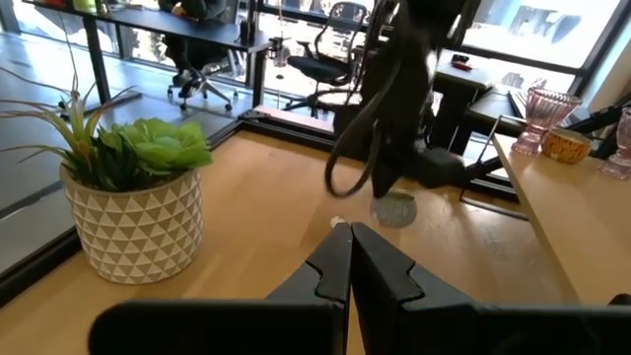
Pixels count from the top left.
> What's the camera depth reading for the spot at pixel (116, 192)?
1. 29.1 cm 2. 67.8 cm 3. 44.4 cm
1.
> Give me the range from the camera to the spot at pixel (508, 55).
1. 303.8 cm 2. 455.7 cm
1.
> How far back from the lens is the spot at pixel (376, 193)?
1. 14.7 cm 2. 44.0 cm 3. 25.5 cm 4. 8.5 cm
2.
> For the log: distance between the spot at pixel (87, 251) and the spot at pixel (376, 193)?
1. 4.6 cm 2. 9.1 cm 3. 17.8 cm 4. 34.8 cm
4.
> Hey, which is nearer the camera, the spot at pixel (87, 251) or the spot at pixel (609, 166)?
1. the spot at pixel (609, 166) 2. the spot at pixel (87, 251)
2.
> How much distance separates the camera from the spot at pixel (384, 142)?
1. 36.5 cm 2. 76.4 cm
1.
